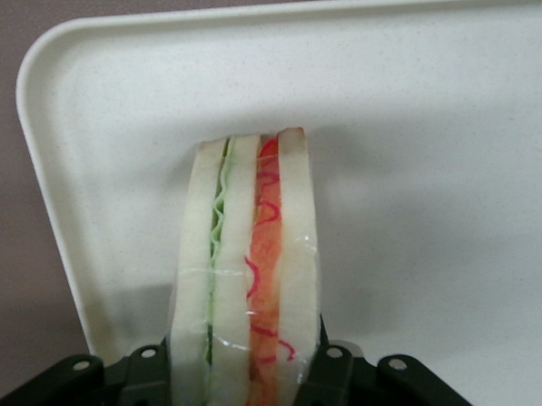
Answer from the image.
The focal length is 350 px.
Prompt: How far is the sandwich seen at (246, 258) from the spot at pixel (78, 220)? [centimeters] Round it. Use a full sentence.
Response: The vector from the sandwich seen at (246, 258) to the spot at pixel (78, 220) has a length of 9cm.

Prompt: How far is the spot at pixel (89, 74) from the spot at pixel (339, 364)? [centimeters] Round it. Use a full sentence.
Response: The vector from the spot at pixel (89, 74) to the spot at pixel (339, 364) has a length of 15cm.

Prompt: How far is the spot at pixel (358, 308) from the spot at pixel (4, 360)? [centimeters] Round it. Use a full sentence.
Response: The vector from the spot at pixel (358, 308) to the spot at pixel (4, 360) has a length of 19cm.

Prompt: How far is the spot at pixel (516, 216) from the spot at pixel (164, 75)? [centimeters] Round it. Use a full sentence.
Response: The vector from the spot at pixel (516, 216) to the spot at pixel (164, 75) has a length of 18cm.

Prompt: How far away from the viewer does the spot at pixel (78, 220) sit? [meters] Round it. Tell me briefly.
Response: The spot at pixel (78, 220) is at a depth of 0.16m.

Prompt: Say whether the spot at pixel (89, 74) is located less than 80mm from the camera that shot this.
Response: No

